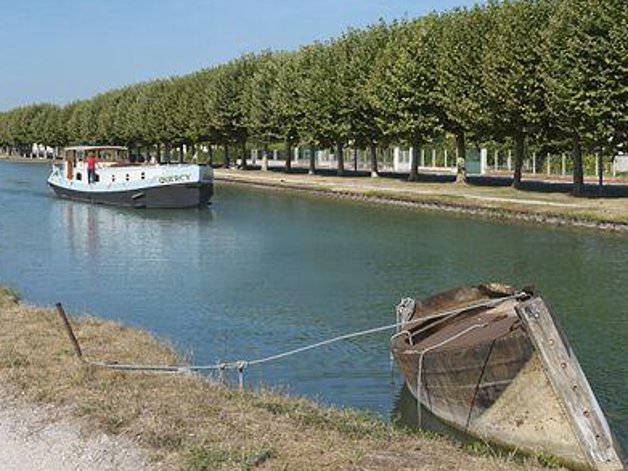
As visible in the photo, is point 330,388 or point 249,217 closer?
point 330,388

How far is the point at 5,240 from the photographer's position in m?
41.0

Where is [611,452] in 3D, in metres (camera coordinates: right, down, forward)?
(3.31, 2.41, 11.25)

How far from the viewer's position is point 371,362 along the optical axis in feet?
58.0

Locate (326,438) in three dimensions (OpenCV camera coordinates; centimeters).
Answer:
(13, 211, 1054)

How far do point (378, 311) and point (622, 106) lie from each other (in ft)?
91.2

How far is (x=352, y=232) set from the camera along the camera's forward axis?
44003 mm

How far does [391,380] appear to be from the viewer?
16271mm

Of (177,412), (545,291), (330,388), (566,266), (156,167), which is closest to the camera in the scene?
(177,412)

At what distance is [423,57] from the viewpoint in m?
65.4

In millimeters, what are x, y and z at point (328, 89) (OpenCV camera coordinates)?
(1112, -11248, 77868)

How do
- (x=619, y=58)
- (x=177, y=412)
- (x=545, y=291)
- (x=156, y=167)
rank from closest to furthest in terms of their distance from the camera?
(x=177, y=412) → (x=545, y=291) → (x=619, y=58) → (x=156, y=167)

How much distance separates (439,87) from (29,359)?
51.3 m

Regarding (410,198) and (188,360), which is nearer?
(188,360)

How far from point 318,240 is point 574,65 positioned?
17.4 m

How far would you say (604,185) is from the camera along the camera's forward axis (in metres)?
68.8

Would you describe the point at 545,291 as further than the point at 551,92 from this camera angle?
No

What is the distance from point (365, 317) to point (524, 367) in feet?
36.1

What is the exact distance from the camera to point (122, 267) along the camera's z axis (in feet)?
106

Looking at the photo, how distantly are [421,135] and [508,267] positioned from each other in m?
36.3

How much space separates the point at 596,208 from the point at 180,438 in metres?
40.2

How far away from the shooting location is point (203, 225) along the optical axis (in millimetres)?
48405

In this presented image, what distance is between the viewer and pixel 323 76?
262ft
